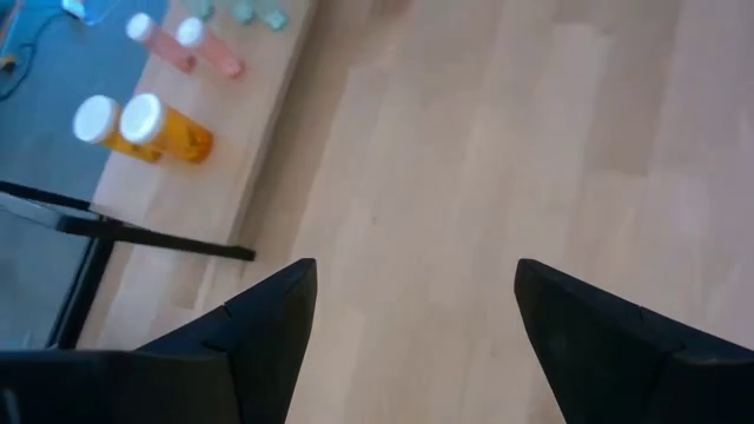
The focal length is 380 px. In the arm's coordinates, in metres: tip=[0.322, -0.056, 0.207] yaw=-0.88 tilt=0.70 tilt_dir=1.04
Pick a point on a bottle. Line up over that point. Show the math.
Bottle: at (145, 31)
Where the gripper would land: (470, 316)
Error right in the image ~ -0.275 m
Error up in the image ~ 0.259 m
Image right, in the arm's axes = (cos(yaw), sin(yaw)) = (cos(-0.88), sin(-0.88)) = (0.637, -0.771)
Image up, in the arm's axes = (-sin(yaw), cos(yaw)) = (0.771, 0.637)
Move = error right * image right + error up * image up = -0.275 * (0.637, -0.771) + 0.259 * (0.771, 0.637) = (0.025, 0.377) m
New position = tip + move = (0.322, -0.056) + (0.025, 0.377) = (0.347, 0.321) m
Length of the move = sqrt(0.025**2 + 0.377**2) = 0.378 m
Already lined up (within 0.02 m)? 0.378 >= 0.02, so no
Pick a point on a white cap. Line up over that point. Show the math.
White cap: at (143, 118)
Where the gripper would land: (470, 316)
Error right in the image ~ -0.252 m
Error up in the image ~ 0.160 m
Image right, in the arm's axes = (cos(yaw), sin(yaw)) = (cos(-0.88), sin(-0.88)) = (0.637, -0.771)
Image up, in the arm's axes = (-sin(yaw), cos(yaw)) = (0.771, 0.637)
Move = error right * image right + error up * image up = -0.252 * (0.637, -0.771) + 0.160 * (0.771, 0.637) = (-0.037, 0.296) m
New position = tip + move = (0.322, -0.056) + (-0.037, 0.296) = (0.285, 0.240) m
Length of the move = sqrt((-0.037)**2 + 0.296**2) = 0.298 m
Already lined up (within 0.02 m)? 0.298 >= 0.02, so no
